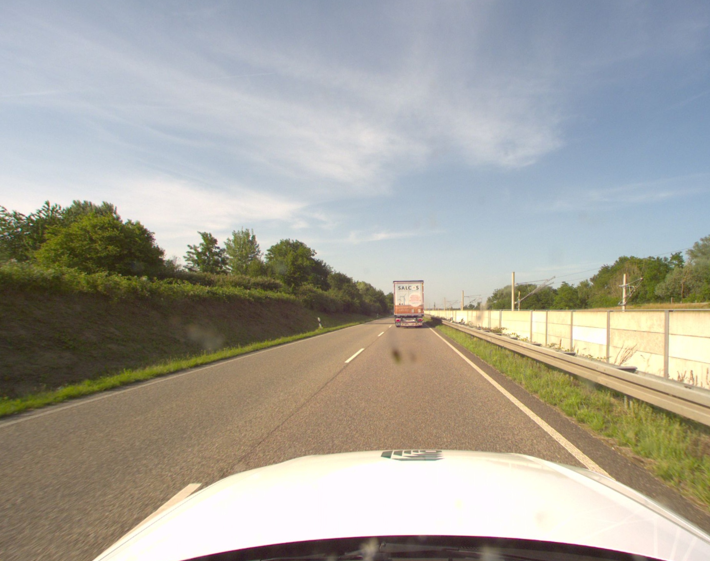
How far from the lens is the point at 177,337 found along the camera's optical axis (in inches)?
635

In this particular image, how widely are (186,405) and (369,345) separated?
10397 mm

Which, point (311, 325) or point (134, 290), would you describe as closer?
point (134, 290)

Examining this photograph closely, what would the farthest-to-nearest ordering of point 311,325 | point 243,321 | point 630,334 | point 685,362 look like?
point 311,325 → point 243,321 → point 630,334 → point 685,362

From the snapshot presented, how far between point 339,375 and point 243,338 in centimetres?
1329

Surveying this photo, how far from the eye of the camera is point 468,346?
1385cm

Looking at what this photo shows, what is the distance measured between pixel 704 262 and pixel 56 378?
91.5 metres

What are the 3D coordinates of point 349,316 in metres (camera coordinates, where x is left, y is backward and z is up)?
(0.48, -61.02, -5.96)

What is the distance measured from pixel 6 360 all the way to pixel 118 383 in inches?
134

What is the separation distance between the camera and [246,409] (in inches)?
236

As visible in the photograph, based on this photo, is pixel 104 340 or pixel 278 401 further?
pixel 104 340

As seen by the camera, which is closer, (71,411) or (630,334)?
(71,411)

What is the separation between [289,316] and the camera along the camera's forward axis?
1309 inches

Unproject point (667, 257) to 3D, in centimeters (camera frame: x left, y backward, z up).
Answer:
(-6699, -7143, 500)

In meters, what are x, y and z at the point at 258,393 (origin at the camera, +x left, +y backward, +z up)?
(1.73, -7.13, -2.10)

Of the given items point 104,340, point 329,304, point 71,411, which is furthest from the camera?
point 329,304

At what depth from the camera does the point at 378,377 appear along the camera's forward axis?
833 centimetres

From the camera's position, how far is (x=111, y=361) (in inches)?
470

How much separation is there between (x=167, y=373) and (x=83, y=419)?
3992 millimetres

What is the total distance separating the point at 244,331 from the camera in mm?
22157

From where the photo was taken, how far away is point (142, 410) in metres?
6.20

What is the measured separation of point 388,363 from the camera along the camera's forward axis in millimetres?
10449

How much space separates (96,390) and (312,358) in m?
5.59
